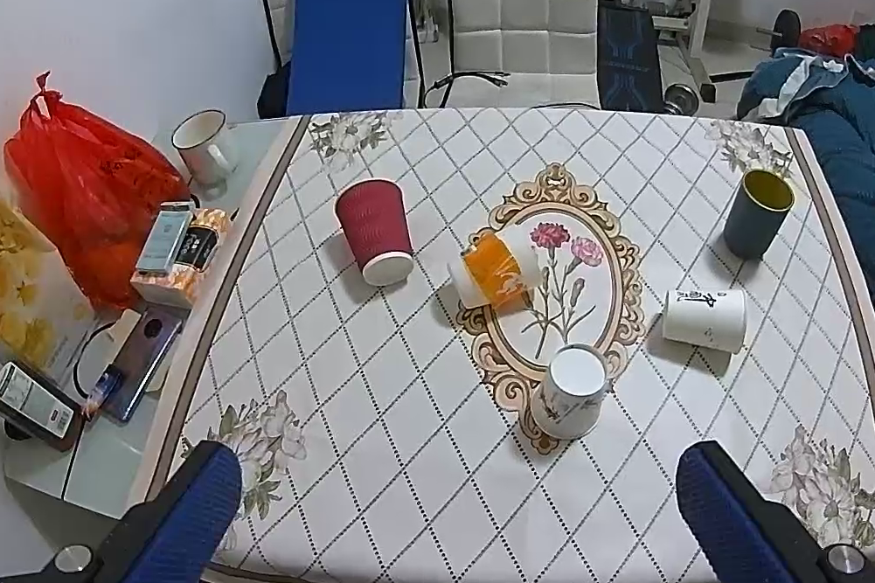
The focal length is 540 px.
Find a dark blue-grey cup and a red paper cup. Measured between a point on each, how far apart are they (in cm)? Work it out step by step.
Dark blue-grey cup: pixel (757, 213), depth ~ 55.2 cm
Red paper cup: pixel (373, 232), depth ~ 60.6 cm
Offset in the image plane ~ 44.6 cm
Depth offset = 60.6 - 55.2 = 5.4 cm
Straight-line distance = sqrt(offset in the image plane**2 + depth offset**2) = sqrt(44.6**2 + 5.4**2) = 44.9 cm
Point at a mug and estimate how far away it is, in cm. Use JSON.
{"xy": [203, 144], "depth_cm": 71.2}
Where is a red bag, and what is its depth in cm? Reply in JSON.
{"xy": [89, 187], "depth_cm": 58.2}
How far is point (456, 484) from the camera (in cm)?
49.6
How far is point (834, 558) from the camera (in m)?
0.063
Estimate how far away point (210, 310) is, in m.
0.637
